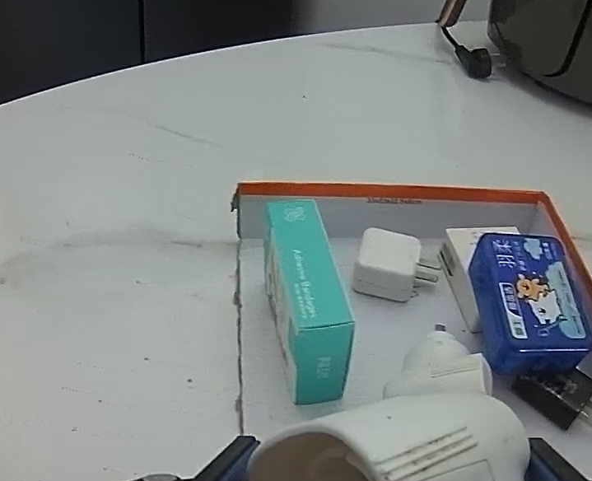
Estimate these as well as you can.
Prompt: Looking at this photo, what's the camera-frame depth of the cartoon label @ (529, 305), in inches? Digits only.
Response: 13.3

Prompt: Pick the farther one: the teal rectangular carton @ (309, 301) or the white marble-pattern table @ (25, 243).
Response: white marble-pattern table

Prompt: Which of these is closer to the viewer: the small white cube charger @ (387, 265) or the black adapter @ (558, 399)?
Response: black adapter

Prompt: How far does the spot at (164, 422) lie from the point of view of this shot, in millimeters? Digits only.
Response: 336

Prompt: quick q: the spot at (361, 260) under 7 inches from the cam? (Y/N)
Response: N

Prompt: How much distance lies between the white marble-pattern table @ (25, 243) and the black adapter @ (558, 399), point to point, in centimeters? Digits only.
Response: 39.0

